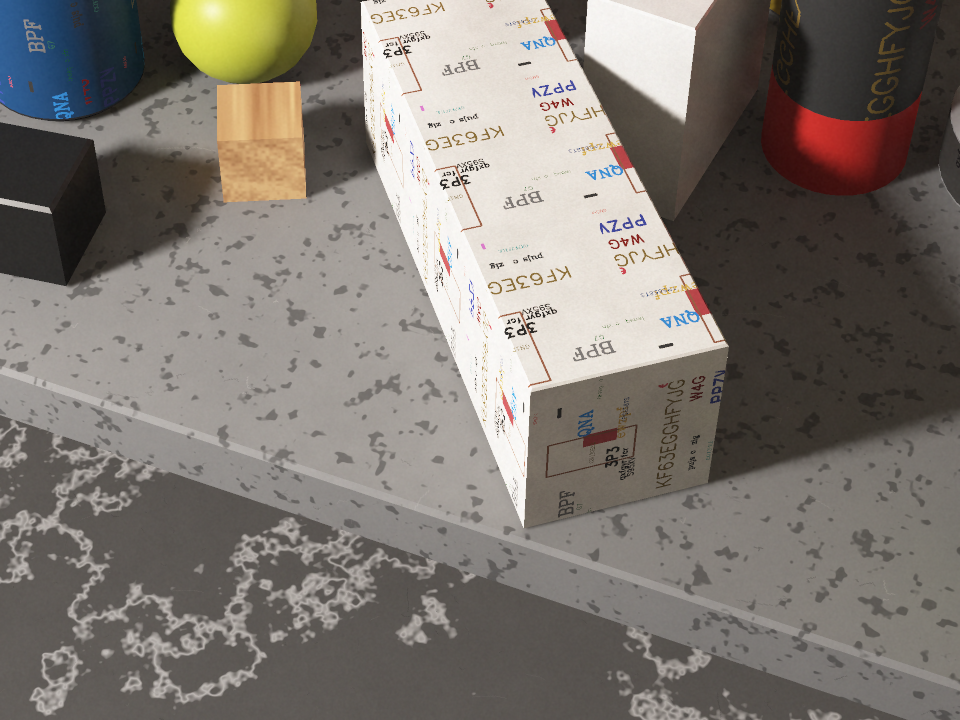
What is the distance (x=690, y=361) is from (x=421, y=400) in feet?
0.397

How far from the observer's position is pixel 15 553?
182.3 centimetres

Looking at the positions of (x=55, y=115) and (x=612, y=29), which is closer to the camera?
(x=612, y=29)

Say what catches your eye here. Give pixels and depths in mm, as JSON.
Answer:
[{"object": "box", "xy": [541, 255], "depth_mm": 697}]

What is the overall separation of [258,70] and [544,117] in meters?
0.152

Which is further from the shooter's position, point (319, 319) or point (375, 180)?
point (375, 180)

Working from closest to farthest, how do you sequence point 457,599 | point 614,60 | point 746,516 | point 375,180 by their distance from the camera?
point 746,516, point 614,60, point 375,180, point 457,599

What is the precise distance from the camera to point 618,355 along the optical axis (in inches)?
26.26

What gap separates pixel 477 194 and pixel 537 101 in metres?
0.054

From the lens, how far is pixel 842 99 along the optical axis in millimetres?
787

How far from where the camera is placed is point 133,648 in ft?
5.769

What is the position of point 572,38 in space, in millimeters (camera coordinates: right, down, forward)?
(40, -139, 887)

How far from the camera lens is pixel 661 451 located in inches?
27.67

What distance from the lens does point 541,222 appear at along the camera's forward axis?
707 mm

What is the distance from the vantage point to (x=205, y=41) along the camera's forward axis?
83.0cm

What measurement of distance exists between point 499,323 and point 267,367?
0.391 ft

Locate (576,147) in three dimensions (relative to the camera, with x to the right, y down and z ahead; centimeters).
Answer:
(3.4, -7.6, 73.2)

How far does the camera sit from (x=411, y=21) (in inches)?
30.62
